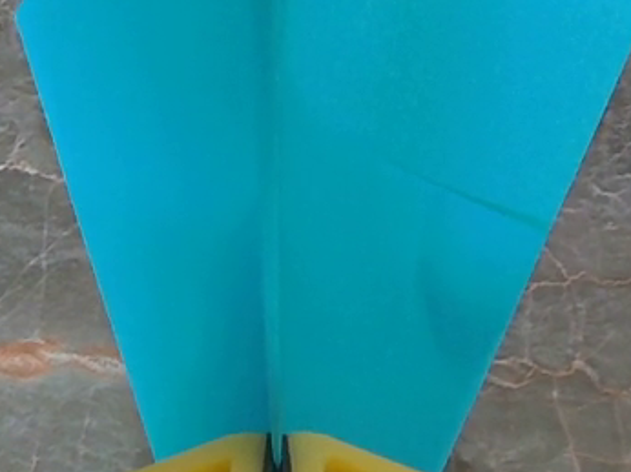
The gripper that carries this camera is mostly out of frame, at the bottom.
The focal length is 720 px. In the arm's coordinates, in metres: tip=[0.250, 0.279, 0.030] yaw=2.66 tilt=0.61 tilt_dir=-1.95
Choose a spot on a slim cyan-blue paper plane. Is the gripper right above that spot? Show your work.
Slim cyan-blue paper plane: at (418, 92)
Going straight down, the gripper lands at: (289, 438)
Gap right in the image ≈ 0.022 m
Gap up in the image ≈ 0.055 m
Image right, in the arm's axes = (cos(yaw), sin(yaw)) = (cos(2.66), sin(2.66)) = (-0.886, 0.463)
Image up, in the arm's axes = (-sin(yaw), cos(yaw)) = (-0.463, -0.886)
Move = gap right × image right + gap up × image up = 0.022 × (-0.886, 0.463) + 0.055 × (-0.463, -0.886) = (-0.045, -0.039) m
Target = tip + move = (0.250, 0.279) + (-0.045, -0.039) = (0.205, 0.240) m
Length of the move = √((-0.045)² + (-0.039)²) = 0.060 m
Lined up (within 0.02 m)? 0.060 ≥ 0.02, so no
